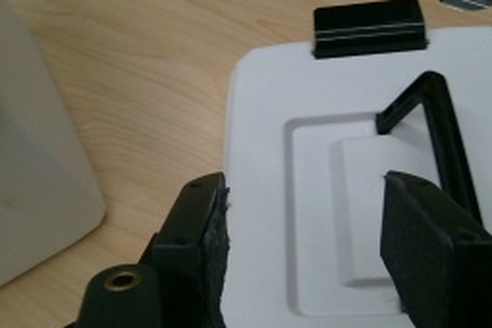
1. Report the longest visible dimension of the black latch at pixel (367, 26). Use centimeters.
6.3 cm
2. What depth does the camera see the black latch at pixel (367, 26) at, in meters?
0.250 m
